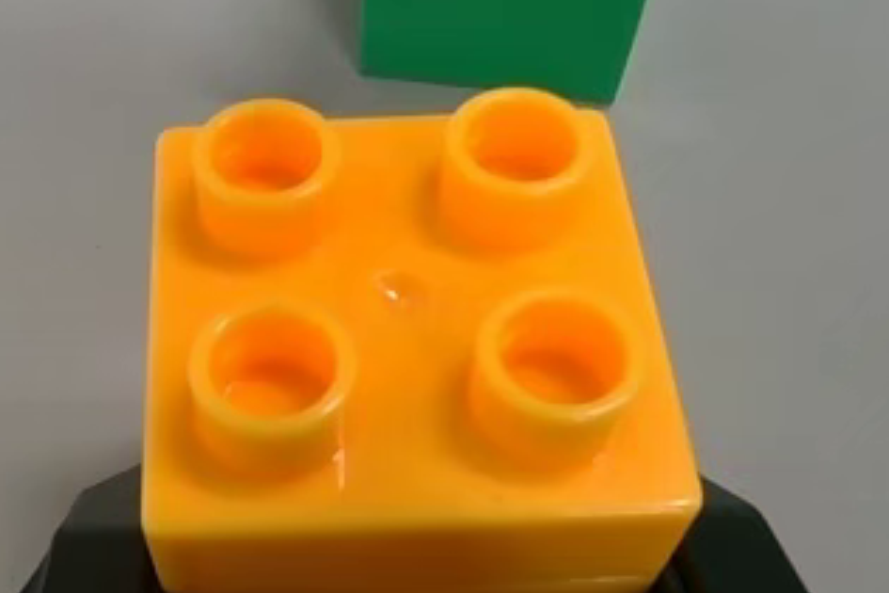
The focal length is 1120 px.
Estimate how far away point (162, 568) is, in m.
0.071
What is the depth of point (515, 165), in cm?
8.0
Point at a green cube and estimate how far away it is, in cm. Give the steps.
Position in the image: (455, 15)
Edges: (364, 7), (633, 36)
Apparent span = √((633 - 364)² + (36 - 7)²) = 271 px
Actual span ≈ 3.1 cm
Distance = focal length × actual span / apparent span = 1120 × 3.1 / 271 = 12.8 cm
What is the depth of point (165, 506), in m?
0.068
